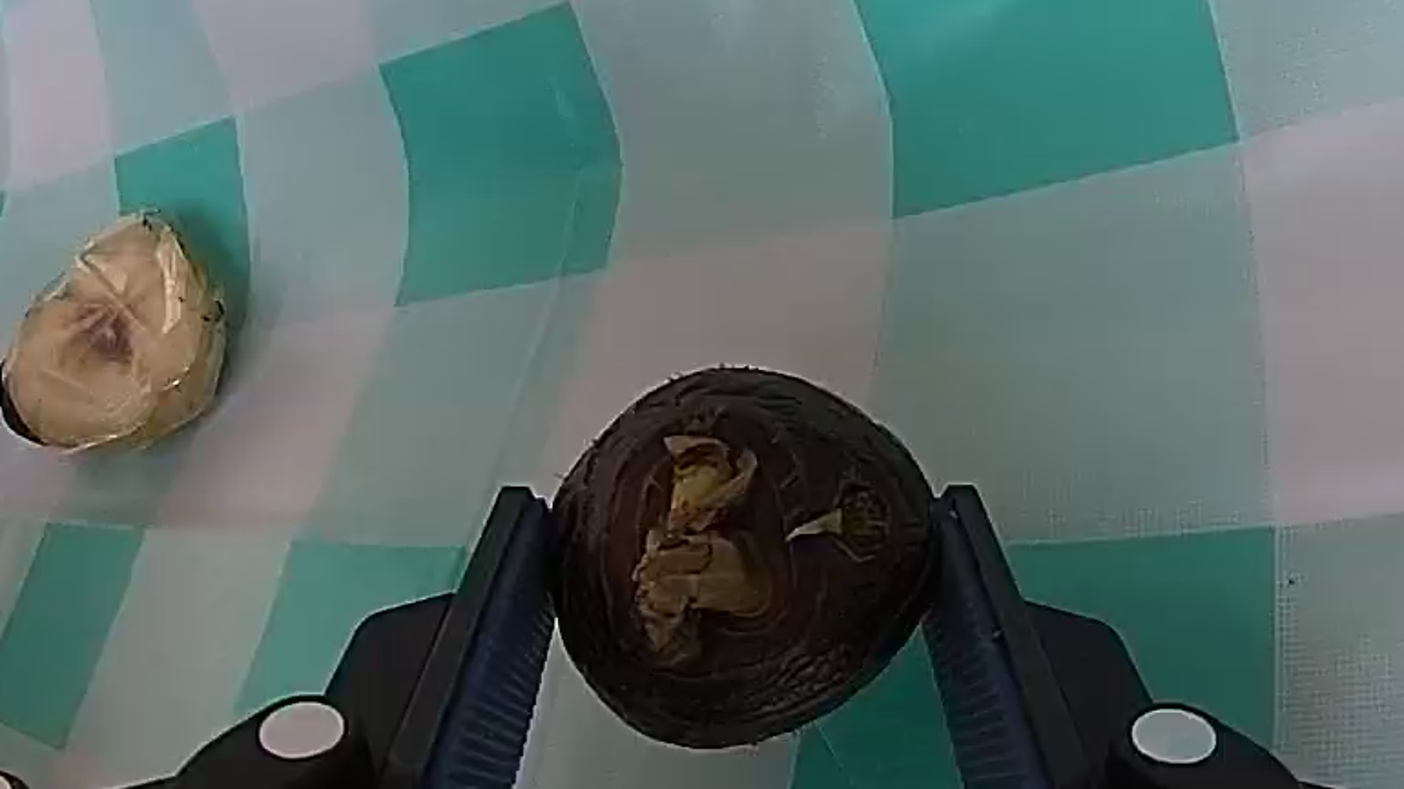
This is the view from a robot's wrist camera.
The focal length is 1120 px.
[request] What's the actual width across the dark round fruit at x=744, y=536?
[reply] About 0.040m across.
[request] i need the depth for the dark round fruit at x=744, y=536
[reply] Its depth is about 0.106m.
